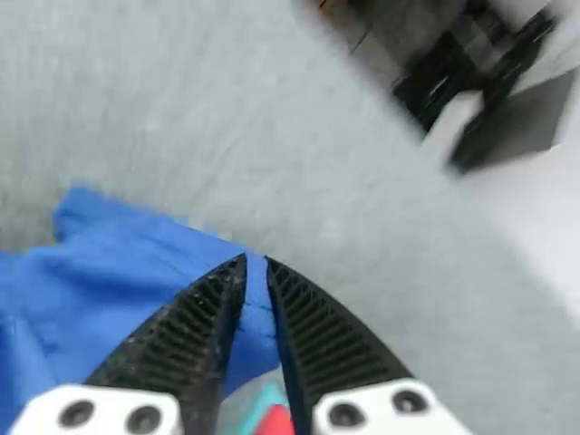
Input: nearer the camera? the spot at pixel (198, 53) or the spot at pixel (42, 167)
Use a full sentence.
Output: Of the spot at pixel (42, 167) and the spot at pixel (198, 53), the one nearer the lens is the spot at pixel (42, 167).
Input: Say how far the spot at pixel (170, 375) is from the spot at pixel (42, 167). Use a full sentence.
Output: The distance separating the spot at pixel (170, 375) and the spot at pixel (42, 167) is roughly 19.5 centimetres.
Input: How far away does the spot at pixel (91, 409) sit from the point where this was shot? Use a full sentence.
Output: From the viewpoint of this photo, the spot at pixel (91, 409) is 7.4 centimetres away.
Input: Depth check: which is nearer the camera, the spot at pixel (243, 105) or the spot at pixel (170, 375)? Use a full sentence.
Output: In the depth comparison of the spot at pixel (243, 105) and the spot at pixel (170, 375), the closer one is the spot at pixel (170, 375).
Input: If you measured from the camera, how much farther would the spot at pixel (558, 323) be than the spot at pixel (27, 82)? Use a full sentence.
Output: Relative to the camera, the spot at pixel (558, 323) is deeper than the spot at pixel (27, 82) by 13.6 centimetres.
